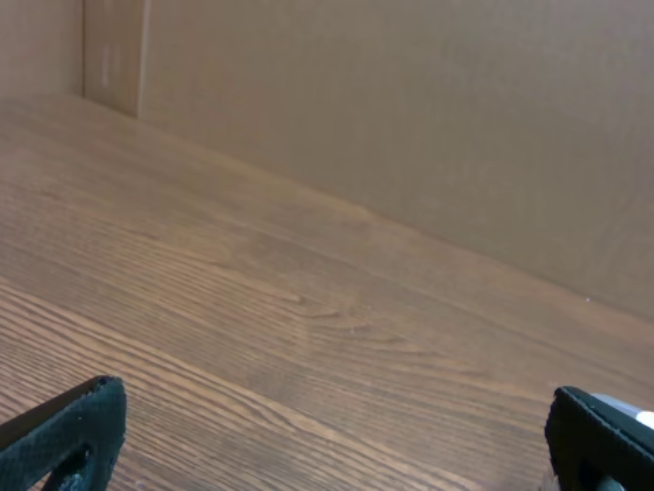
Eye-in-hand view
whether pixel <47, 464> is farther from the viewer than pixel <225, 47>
no
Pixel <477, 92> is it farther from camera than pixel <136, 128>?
no
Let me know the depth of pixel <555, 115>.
roughly 51.7 centimetres
